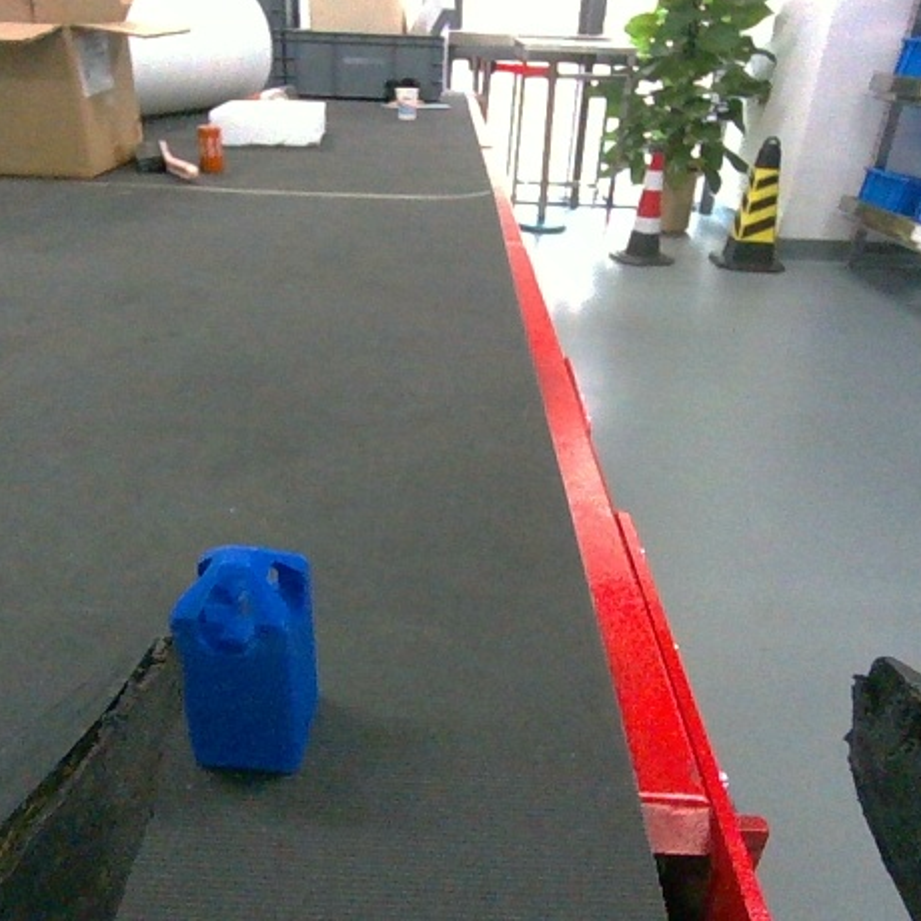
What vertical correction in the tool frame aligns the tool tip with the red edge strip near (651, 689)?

In gripper coordinates, the vertical correction needed to align with the red edge strip near (651, 689) is 8.7 inches down.

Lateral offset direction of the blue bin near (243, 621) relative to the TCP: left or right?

To bring the tool in line with the blue bin near (243, 621), nudge it left.

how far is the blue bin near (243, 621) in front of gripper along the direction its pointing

The approach depth from the fingertips to the blue bin near (243, 621) is about 6.0 inches.

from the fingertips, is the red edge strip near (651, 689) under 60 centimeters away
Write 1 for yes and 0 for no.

1

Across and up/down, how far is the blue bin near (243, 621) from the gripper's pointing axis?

In the gripper frame, pointing the fingers straight at the blue bin near (243, 621) calls for a shift of 3.2 inches left and 5.3 inches down.

